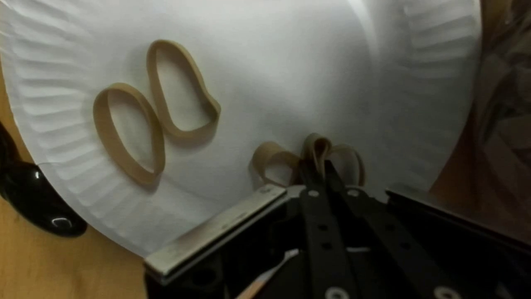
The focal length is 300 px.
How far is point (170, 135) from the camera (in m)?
0.169
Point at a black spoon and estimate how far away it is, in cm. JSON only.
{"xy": [26, 189], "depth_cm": 16.9}
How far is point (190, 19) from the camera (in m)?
0.148
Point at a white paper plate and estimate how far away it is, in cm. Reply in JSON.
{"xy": [347, 69], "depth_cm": 15.6}
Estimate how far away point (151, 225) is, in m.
0.183
